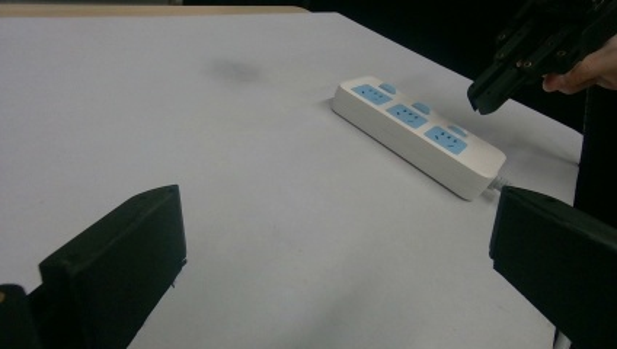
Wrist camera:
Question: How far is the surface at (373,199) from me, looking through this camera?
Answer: Close to 24.5 cm.

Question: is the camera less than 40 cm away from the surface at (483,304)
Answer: Yep.

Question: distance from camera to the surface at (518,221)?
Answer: That's 7.4 cm.

